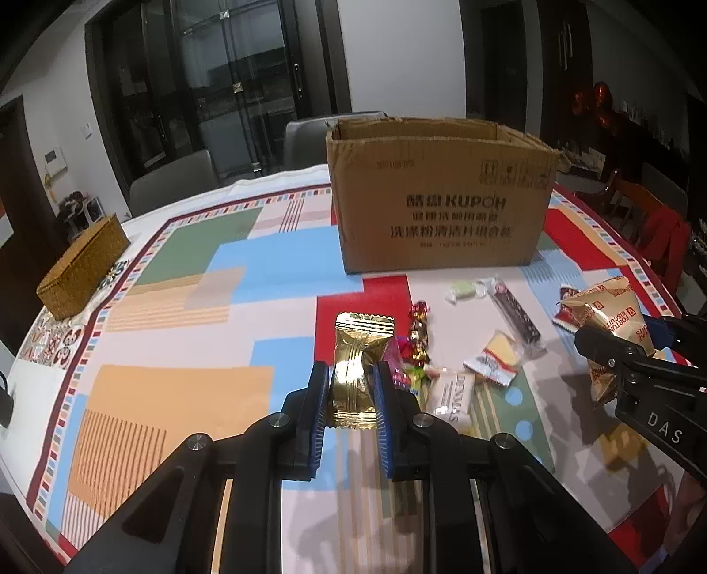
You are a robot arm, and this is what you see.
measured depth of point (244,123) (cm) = 121
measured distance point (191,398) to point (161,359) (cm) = 8
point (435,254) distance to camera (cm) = 28
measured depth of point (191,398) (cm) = 21
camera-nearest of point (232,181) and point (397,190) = point (397,190)
